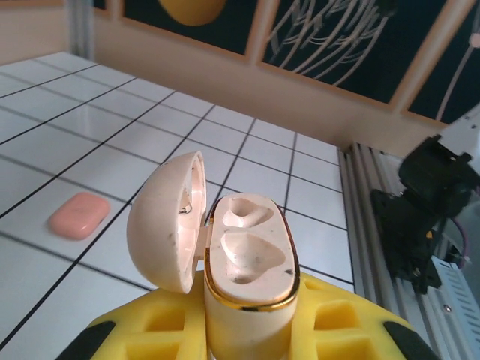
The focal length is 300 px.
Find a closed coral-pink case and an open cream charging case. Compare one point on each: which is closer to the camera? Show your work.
Closed coral-pink case: pixel (79, 215), depth ≈ 31.4 cm
Open cream charging case: pixel (251, 255), depth ≈ 7.8 cm
Depths: 7.8 < 31.4
Closer: open cream charging case
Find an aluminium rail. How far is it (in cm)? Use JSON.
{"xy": [360, 225], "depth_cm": 46.6}
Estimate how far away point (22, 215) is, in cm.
32.0
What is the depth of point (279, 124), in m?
0.752
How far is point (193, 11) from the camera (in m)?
0.665
